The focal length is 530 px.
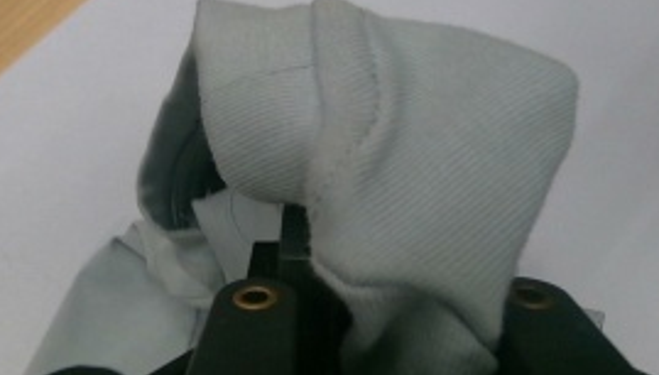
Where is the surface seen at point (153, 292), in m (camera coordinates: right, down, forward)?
(-0.093, 0.055, 0.274)

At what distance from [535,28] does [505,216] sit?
288 mm

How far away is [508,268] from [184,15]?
308 mm

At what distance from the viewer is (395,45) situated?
0.270 ft

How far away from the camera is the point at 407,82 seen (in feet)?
0.259

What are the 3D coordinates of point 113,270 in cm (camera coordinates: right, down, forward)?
(-11.6, 4.5, 28.0)

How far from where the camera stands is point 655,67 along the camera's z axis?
1.031 feet

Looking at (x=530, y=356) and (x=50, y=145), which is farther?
(x=50, y=145)

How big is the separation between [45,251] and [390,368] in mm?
269

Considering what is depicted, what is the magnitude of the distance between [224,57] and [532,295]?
0.196 ft

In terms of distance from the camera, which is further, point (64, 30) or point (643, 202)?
point (64, 30)

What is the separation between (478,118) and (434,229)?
0.69 inches

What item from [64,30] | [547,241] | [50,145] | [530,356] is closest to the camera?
[530,356]

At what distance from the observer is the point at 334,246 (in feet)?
0.244

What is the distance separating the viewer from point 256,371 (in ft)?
0.199

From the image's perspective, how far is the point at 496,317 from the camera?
2.84 inches

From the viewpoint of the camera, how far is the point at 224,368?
6.1 centimetres

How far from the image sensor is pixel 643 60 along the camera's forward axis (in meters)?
0.316

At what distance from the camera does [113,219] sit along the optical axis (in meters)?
0.291

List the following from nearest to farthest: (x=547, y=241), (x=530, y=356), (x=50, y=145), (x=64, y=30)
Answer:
(x=530, y=356), (x=547, y=241), (x=50, y=145), (x=64, y=30)

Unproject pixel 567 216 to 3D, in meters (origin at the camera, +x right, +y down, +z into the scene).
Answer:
(0.125, 0.015, 0.287)

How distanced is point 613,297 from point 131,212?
0.257 meters

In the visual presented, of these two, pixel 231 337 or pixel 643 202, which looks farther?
pixel 643 202
